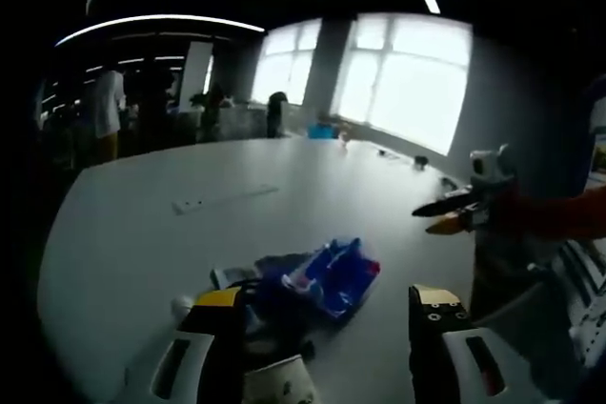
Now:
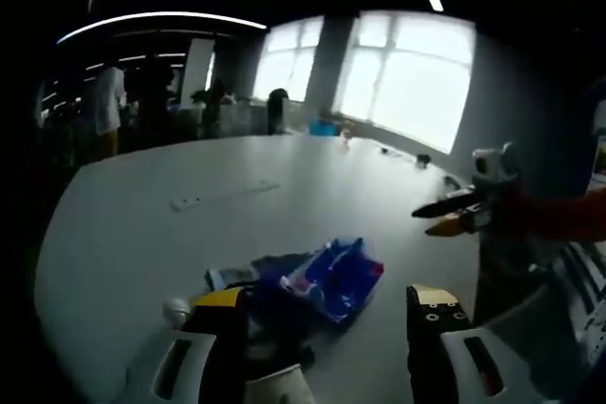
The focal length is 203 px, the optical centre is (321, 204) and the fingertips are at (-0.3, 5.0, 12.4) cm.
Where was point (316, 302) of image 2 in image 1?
[316, 299]
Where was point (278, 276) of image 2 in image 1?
[280, 275]
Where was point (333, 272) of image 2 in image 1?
[331, 270]
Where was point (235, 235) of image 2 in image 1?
[238, 237]
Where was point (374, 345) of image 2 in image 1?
[372, 340]
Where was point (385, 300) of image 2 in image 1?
[386, 299]
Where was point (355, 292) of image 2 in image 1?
[353, 289]
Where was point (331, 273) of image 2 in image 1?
[329, 272]
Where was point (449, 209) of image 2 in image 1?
[448, 208]
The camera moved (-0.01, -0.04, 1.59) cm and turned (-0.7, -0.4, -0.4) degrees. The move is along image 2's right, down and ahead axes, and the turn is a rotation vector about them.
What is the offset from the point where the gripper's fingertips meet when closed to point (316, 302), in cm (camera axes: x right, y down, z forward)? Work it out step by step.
Same point in image 1: (316, 299)
Lens distortion: small
With the camera's turn undone = (316, 299) rotated by (0.7, 0.4, 0.4) degrees = (317, 296)
Shift in y = 296 - 302 = -6 px, too small to triangulate
Estimated depth ≈ 22.5 cm
Right of the camera ≈ -0.7 cm
Down from the camera ≈ 11.9 cm
From the fingertips = (right, down, depth) - fingertips = (-0.7, 11.9, 22.5) - (-0.3, 5.0, 12.4) = (-0.4, 6.9, 10.1) cm
Between the fingers? no
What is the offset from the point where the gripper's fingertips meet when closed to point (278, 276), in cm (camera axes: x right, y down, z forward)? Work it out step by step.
Same point in image 1: (280, 275)
Lens distortion: small
With the camera's turn undone = (280, 275) rotated by (0.7, 0.4, 0.4) degrees = (281, 272)
Shift in y = 272 - 276 = -4 px, too small to triangulate
Estimated depth ≈ 26.6 cm
Right of the camera ≈ -6.0 cm
Down from the camera ≈ 10.1 cm
From the fingertips = (right, down, depth) - fingertips = (-6.0, 10.1, 26.6) - (-0.3, 5.0, 12.4) = (-5.7, 5.1, 14.2) cm
Between the fingers? no
